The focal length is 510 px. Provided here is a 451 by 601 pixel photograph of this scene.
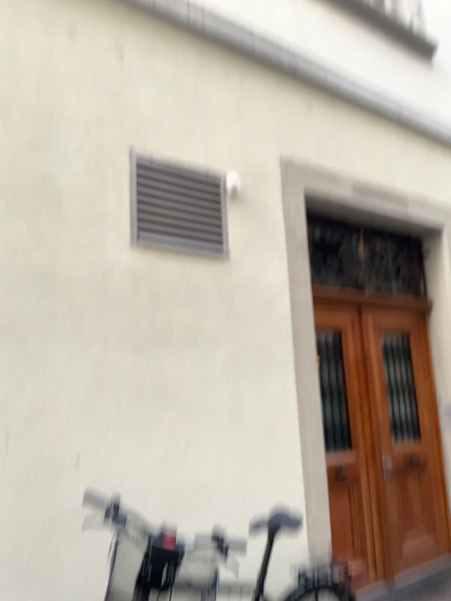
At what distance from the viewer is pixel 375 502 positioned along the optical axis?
11.9 feet

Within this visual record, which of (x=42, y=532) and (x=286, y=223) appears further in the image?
(x=286, y=223)

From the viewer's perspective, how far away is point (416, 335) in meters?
4.26

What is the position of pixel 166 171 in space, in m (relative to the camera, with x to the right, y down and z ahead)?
(-0.32, -0.69, 2.74)

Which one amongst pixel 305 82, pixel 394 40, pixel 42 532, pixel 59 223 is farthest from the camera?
pixel 394 40

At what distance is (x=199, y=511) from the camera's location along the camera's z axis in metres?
2.47

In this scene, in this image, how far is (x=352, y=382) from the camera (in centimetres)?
374

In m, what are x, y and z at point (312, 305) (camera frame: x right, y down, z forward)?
(0.61, 0.05, 3.58)

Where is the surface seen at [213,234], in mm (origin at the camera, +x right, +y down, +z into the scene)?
(-72, -362, 2873)

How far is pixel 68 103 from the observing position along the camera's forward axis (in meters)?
2.44

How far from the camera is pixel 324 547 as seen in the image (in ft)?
9.46

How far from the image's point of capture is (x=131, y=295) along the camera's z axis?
246cm

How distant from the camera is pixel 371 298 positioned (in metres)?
3.96

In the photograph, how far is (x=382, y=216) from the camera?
3990mm

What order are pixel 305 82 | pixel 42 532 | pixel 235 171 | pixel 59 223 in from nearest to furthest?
pixel 42 532 → pixel 59 223 → pixel 235 171 → pixel 305 82

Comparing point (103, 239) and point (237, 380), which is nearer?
point (103, 239)

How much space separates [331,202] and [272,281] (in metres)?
0.94

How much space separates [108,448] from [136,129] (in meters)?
1.60

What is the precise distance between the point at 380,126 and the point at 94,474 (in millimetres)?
3338

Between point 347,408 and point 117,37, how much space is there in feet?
9.19

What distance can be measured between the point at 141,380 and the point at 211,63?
196cm

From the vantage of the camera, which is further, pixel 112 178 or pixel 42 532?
pixel 112 178

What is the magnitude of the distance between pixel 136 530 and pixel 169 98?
2.22 meters
